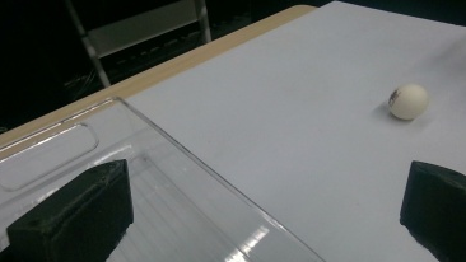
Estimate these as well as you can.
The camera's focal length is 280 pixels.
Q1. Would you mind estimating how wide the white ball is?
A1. 1.6 inches

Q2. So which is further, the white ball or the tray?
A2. The white ball

